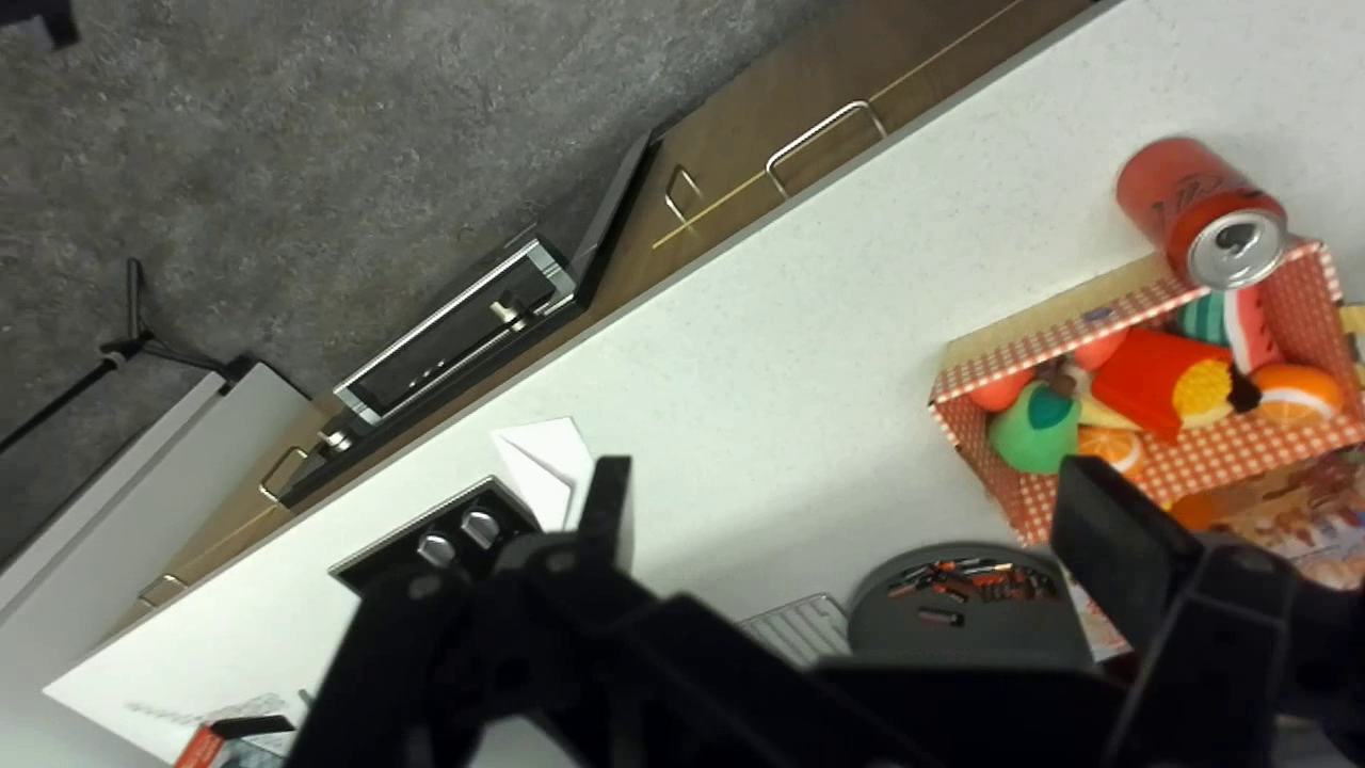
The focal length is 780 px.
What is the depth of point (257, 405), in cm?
193.2
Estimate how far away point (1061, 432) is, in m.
0.608
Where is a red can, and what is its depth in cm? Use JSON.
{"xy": [1201, 211], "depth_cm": 47.8}
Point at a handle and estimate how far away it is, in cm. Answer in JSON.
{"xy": [855, 105], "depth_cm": 71.7}
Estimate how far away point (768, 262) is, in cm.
65.8
